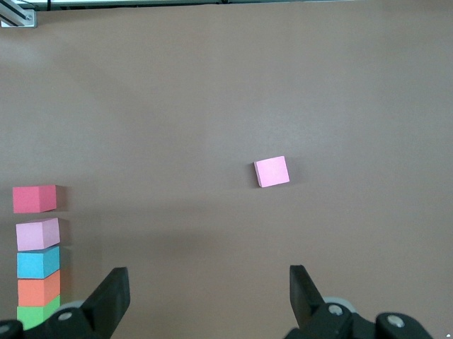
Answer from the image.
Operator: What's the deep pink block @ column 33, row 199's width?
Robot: Roughly 5.8 centimetres.
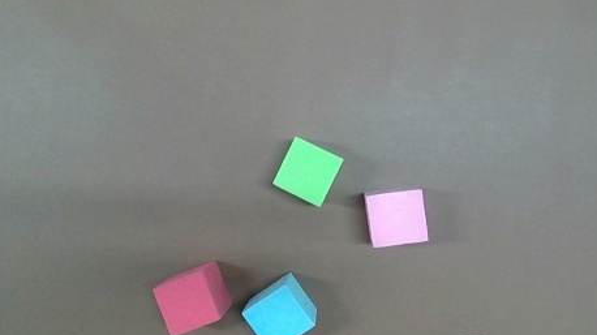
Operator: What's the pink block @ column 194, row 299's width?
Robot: Roughly 7.7 centimetres.
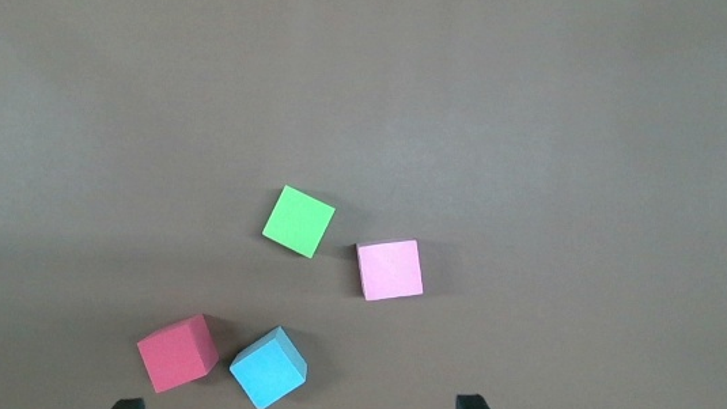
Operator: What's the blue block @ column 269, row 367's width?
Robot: Roughly 7.0 centimetres.
